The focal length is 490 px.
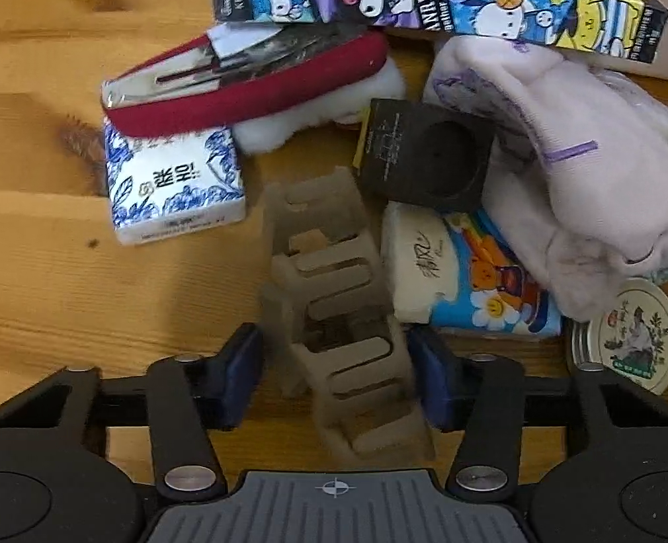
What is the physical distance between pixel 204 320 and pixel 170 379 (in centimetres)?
8.3

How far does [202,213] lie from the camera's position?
0.17 m

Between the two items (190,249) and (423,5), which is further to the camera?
(190,249)

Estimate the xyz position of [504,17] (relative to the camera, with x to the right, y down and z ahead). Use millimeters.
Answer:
(57, -82, 140)

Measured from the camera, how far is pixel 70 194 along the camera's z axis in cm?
17.9

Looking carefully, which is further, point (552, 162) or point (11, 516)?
point (552, 162)

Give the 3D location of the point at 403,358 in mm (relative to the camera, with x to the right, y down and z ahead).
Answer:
(17, 22, 122)

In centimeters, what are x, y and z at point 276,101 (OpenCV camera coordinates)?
(-2.0, -5.9, 16.5)

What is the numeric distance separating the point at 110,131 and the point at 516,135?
144mm

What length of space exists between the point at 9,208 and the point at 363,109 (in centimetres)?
15.2

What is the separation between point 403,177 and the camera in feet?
0.48

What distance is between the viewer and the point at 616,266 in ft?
0.43

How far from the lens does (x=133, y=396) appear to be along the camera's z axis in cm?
9.0

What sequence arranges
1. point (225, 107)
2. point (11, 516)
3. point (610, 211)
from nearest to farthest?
point (11, 516), point (610, 211), point (225, 107)

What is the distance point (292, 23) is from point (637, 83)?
0.20 meters

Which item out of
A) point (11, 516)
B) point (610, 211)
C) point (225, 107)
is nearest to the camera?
point (11, 516)

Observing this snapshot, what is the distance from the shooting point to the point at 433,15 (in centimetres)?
14.2

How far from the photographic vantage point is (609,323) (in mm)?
167

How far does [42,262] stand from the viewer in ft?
0.56

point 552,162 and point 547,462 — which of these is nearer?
point 552,162

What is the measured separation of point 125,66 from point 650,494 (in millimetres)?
234

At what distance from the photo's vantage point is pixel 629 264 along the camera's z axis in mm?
129

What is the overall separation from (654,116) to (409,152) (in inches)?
5.96
